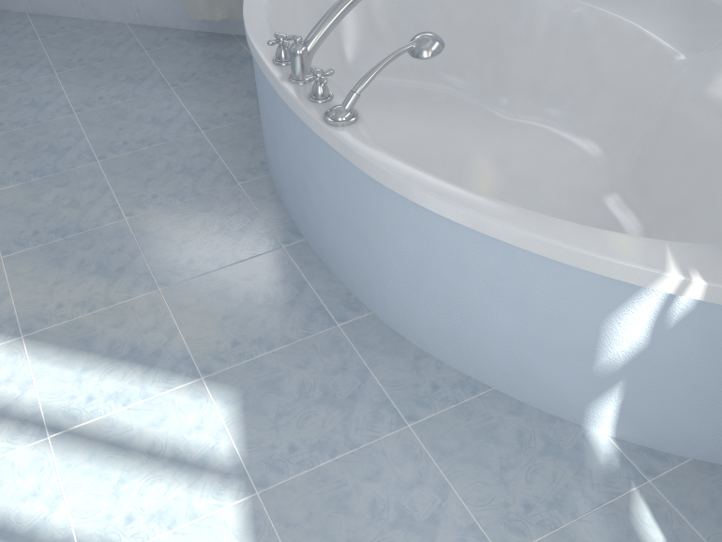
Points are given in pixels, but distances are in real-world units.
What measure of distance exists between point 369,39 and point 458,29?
299mm

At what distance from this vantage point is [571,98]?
2.47m

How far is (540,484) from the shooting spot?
160 centimetres

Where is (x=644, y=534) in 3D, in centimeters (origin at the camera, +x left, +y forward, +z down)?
(-51, 151, 47)

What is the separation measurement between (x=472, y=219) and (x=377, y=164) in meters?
0.24

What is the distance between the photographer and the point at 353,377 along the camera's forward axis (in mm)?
1820

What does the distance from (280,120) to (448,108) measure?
762 millimetres

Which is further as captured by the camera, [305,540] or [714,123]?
[714,123]

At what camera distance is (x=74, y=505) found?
1.61m

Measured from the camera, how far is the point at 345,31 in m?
2.73

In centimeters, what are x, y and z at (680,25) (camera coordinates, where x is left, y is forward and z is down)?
(-87, 225, -67)

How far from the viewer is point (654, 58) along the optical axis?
2209 millimetres

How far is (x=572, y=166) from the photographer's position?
2.35 meters

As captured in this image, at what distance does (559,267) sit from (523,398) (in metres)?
0.38

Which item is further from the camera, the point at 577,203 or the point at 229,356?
the point at 577,203

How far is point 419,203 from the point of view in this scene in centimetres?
160

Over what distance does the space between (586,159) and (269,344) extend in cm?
109

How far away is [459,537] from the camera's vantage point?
1.52 m

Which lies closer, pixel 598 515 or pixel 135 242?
pixel 598 515

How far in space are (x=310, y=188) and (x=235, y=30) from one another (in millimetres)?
1401

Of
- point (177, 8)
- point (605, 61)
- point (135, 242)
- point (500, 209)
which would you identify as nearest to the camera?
point (500, 209)

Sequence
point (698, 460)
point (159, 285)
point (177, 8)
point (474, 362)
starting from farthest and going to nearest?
point (177, 8) > point (159, 285) > point (474, 362) > point (698, 460)

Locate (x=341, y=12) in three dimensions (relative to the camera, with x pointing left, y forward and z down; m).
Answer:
(0.04, 1.86, -0.58)
